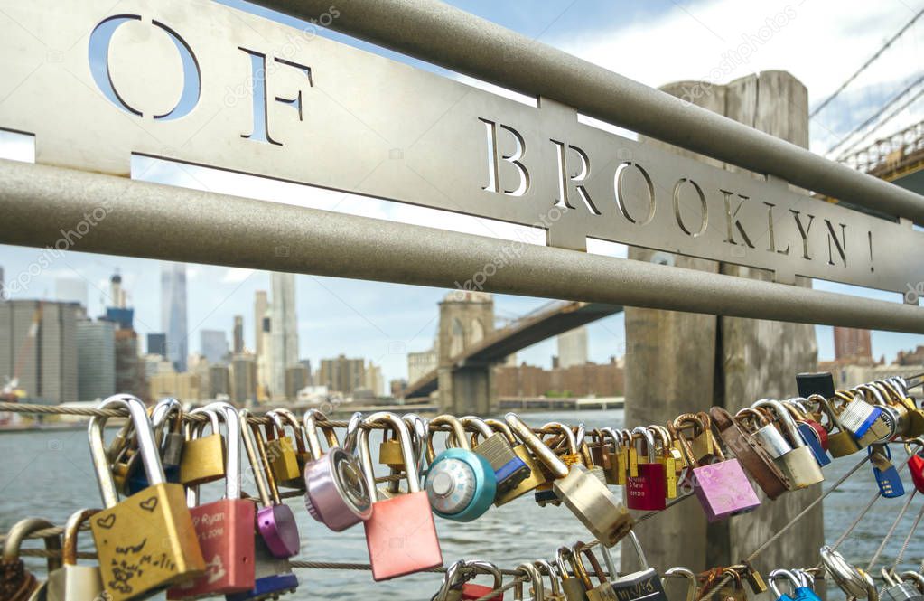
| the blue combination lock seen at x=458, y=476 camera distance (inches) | 26.9 |
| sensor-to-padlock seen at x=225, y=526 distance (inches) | 22.8 |
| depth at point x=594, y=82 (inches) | 35.9 |
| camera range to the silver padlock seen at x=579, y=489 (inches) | 28.1 |
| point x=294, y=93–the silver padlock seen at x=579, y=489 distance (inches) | 12.4 |
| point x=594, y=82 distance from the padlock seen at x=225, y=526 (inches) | 19.7 |
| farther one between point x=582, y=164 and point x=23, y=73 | point x=582, y=164 |
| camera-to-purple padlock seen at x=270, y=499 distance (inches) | 26.0 |
